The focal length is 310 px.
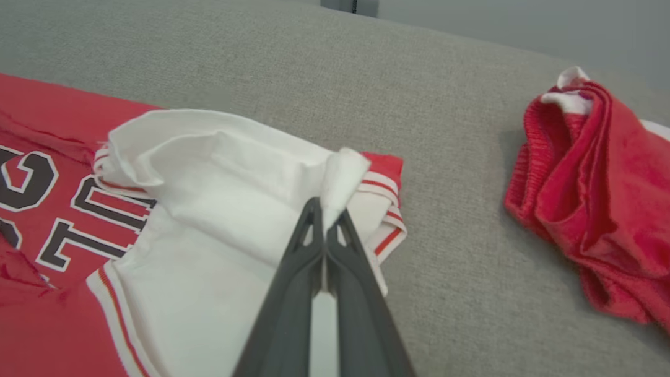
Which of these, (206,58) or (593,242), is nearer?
(593,242)

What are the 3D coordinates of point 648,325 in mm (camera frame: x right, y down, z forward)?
(174, 76, 161)

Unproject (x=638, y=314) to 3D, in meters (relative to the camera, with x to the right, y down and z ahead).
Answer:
(0.150, 0.062, 0.144)

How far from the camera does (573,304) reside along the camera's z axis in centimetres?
16.4

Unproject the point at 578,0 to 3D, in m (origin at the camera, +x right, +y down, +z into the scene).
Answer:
(0.370, -0.286, 0.452)

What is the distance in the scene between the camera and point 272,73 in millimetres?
240

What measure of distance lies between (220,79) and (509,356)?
10.21 inches

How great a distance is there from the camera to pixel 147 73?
23.3cm

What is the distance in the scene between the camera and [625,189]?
0.499 feet

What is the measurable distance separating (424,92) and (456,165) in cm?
7.1

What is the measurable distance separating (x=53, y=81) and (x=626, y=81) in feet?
1.661

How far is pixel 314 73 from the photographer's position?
9.58 inches

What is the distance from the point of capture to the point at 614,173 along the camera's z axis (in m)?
0.149

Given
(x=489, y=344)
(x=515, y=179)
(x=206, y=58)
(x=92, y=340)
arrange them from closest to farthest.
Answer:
(x=92, y=340) → (x=489, y=344) → (x=515, y=179) → (x=206, y=58)

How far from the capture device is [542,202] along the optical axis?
164mm

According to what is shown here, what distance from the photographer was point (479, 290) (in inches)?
6.51

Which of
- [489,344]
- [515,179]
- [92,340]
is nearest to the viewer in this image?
[92,340]

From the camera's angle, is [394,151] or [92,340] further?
[394,151]

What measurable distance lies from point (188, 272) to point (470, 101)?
0.751 feet

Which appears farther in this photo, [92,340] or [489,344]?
[489,344]

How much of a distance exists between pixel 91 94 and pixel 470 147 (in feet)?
0.917

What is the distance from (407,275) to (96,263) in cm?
17.0

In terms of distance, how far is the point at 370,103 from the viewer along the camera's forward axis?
0.749 feet
